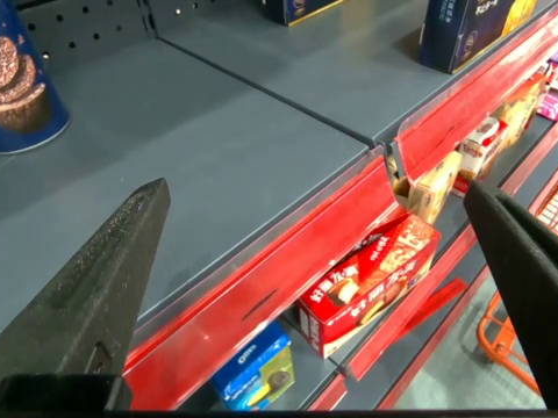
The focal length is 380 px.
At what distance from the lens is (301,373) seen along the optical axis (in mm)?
537

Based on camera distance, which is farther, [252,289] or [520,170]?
[520,170]

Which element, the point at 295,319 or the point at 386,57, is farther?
the point at 295,319

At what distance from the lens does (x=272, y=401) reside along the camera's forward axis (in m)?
0.504

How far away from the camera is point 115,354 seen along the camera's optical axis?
0.289 ft

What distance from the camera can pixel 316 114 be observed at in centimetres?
25.9

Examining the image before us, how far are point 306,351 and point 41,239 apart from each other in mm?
434

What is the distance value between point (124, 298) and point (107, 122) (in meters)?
0.208

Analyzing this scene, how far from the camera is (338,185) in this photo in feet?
0.701

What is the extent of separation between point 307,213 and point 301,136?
0.062 m

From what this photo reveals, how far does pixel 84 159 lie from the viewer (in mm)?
241

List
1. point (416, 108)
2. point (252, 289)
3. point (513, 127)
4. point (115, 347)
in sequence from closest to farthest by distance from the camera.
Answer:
point (115, 347)
point (252, 289)
point (416, 108)
point (513, 127)

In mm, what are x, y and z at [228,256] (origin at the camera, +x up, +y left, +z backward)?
(-23, 24, -185)

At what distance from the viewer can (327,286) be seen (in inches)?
19.83

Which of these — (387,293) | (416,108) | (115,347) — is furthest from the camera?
(387,293)

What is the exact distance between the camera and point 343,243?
8.77 inches

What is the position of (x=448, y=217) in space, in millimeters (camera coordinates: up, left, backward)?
(-16, -306, -694)

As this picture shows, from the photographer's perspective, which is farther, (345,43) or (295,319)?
(295,319)

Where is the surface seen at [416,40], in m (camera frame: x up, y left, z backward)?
(0.146, -0.118, -0.332)

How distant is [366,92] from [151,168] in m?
0.156

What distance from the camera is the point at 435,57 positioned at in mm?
288

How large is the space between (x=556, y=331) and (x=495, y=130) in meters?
0.662

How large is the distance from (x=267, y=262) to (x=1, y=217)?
5.85 inches
